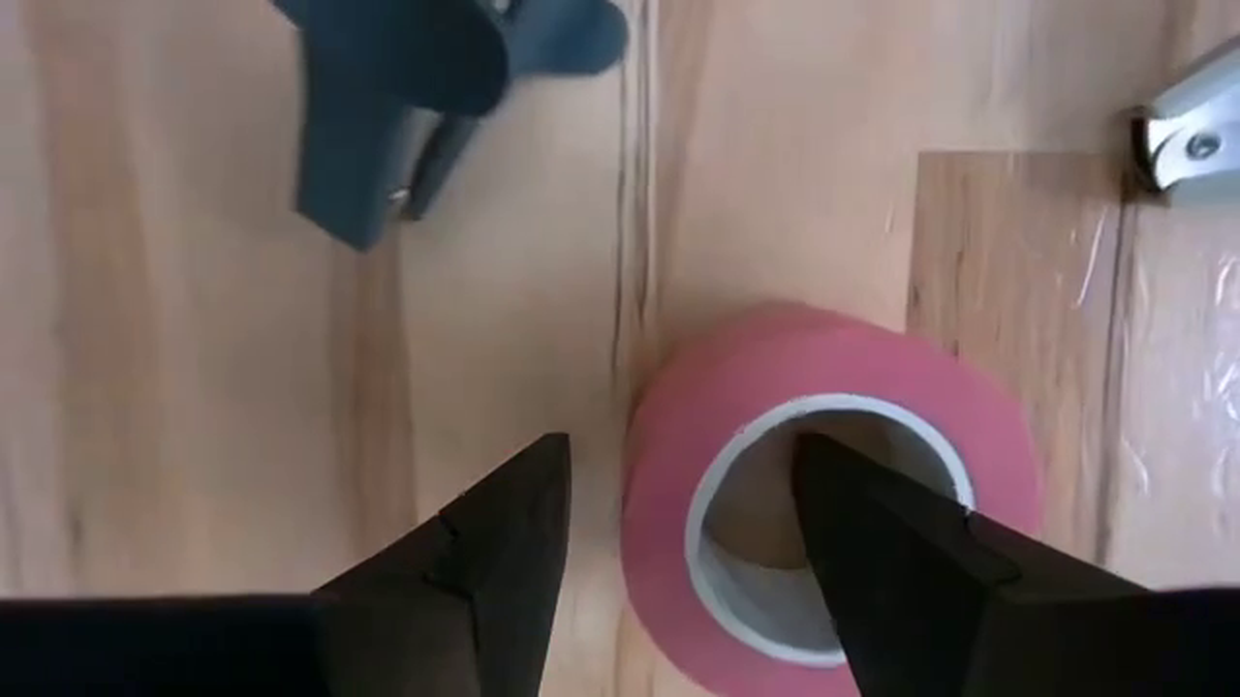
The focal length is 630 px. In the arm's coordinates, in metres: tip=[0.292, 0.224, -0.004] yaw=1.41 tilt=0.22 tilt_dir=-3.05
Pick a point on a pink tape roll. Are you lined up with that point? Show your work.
Pink tape roll: at (795, 361)
Where the gripper would land: (692, 454)
Error right in the picture ~ 0.014 m
Error up in the picture ~ 0.020 m
Picture right, in the arm's axes = (cos(yaw), sin(yaw)) = (cos(1.41), sin(1.41)) = (0.160, 0.987)
Picture up, in the arm's axes = (-sin(yaw), cos(yaw)) = (-0.987, 0.160)
Move = error right * picture right + error up * picture up = 0.014 * (0.160, 0.987) + 0.020 * (-0.987, 0.160) = (-0.018, 0.017) m
Target = tip + move = (0.292, 0.224) + (-0.018, 0.017) = (0.274, 0.241) m
Length of the move = sqrt((-0.018)**2 + 0.017**2) = 0.025 m
Lined up (within 0.02 m)? 0.025 >= 0.02, so no
